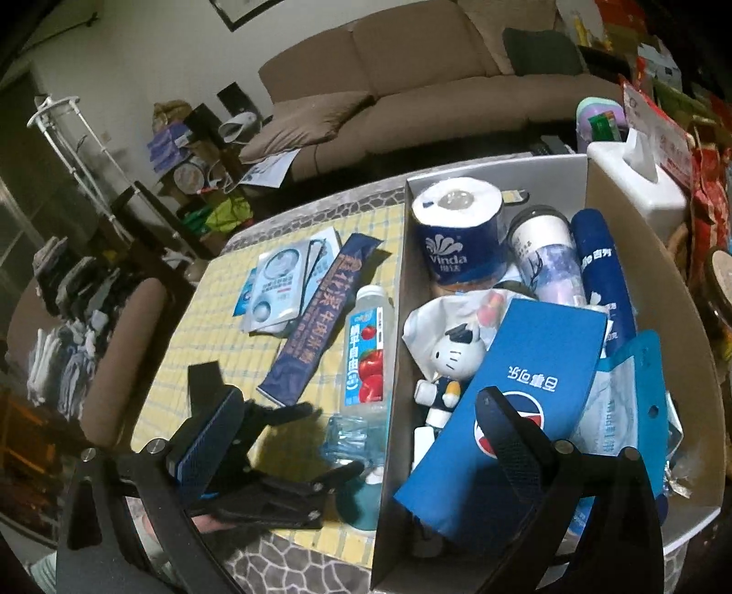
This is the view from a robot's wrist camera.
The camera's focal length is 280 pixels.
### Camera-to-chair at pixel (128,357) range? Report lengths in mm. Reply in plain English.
744 millimeters, roughly.

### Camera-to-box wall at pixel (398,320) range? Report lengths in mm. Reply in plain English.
206 millimeters, roughly.

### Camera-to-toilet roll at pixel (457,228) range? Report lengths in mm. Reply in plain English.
251 millimeters, roughly.

